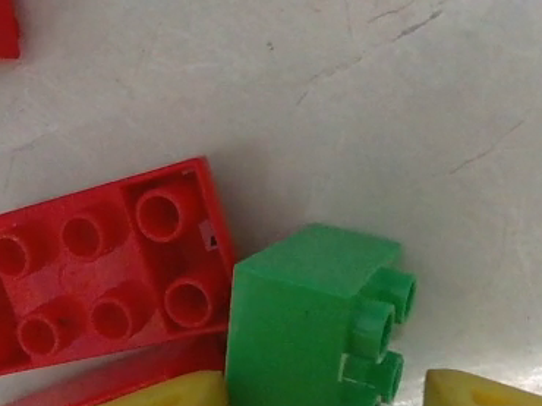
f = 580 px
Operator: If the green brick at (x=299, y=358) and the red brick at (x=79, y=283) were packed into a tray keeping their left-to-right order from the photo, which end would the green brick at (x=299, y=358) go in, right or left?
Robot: right
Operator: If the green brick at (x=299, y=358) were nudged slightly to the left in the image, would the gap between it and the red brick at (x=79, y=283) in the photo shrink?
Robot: yes
